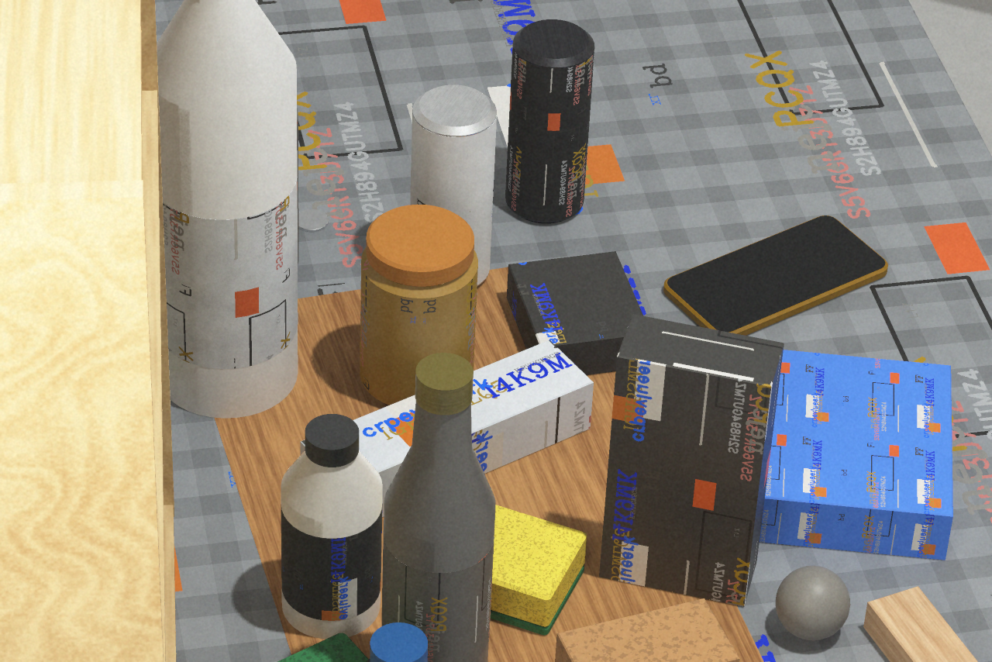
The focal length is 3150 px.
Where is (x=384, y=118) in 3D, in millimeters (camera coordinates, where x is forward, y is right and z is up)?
(2191, -77, 147)

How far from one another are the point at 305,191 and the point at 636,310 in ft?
0.875

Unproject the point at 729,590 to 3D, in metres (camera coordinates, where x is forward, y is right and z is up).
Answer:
(1.827, 0.136, -0.150)

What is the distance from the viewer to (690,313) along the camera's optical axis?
79.96 inches

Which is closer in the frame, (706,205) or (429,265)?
(429,265)

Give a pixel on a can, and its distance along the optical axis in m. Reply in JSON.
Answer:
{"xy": [456, 159], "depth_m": 1.970}

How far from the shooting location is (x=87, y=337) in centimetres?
114.9

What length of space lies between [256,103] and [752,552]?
1.259ft

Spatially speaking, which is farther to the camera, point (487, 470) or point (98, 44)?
point (487, 470)

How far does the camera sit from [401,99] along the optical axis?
2209 millimetres

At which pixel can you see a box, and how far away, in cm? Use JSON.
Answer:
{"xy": [574, 307], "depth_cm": 199.3}

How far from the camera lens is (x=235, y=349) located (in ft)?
6.262

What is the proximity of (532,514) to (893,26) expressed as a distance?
1.953ft

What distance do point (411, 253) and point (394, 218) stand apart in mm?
35

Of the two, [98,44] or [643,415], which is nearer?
[98,44]

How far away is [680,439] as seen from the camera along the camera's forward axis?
1765mm

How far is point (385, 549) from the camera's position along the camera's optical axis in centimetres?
169.9

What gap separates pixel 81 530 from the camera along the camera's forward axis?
3.971ft

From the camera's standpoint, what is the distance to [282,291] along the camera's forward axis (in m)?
1.903
